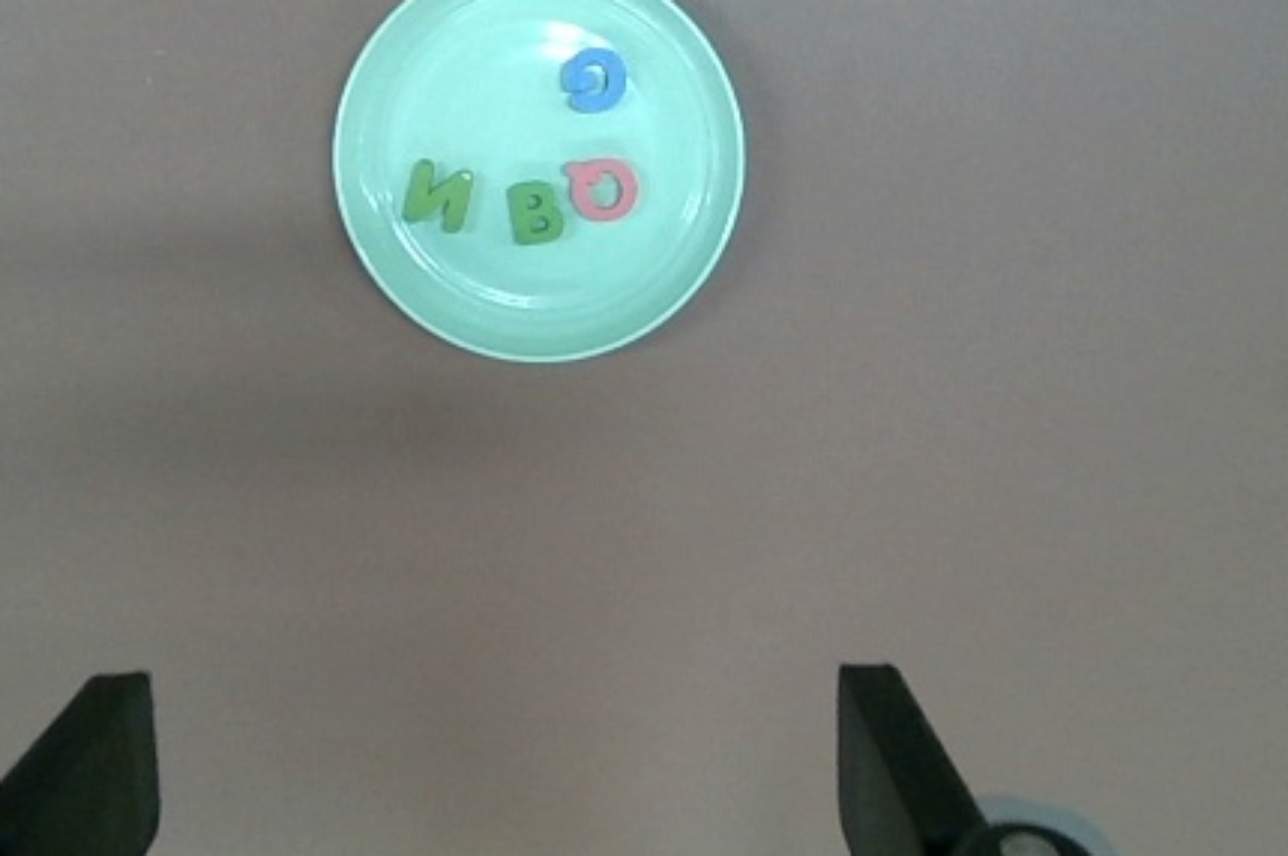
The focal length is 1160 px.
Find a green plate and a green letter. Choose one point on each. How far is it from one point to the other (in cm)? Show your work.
Green plate: at (537, 136), depth ≈ 57.7 cm
Green letter: at (450, 196), depth ≈ 58.0 cm
Offset in the image plane ≈ 5.3 cm
Depth offset = 58.0 - 57.7 = 0.3 cm
Straight-line distance = √(offset in the image plane² + depth offset²) = √(5.3² + 0.3²) = 5.3 cm
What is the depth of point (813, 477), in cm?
60.8
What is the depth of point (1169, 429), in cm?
59.9
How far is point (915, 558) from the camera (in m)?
0.61
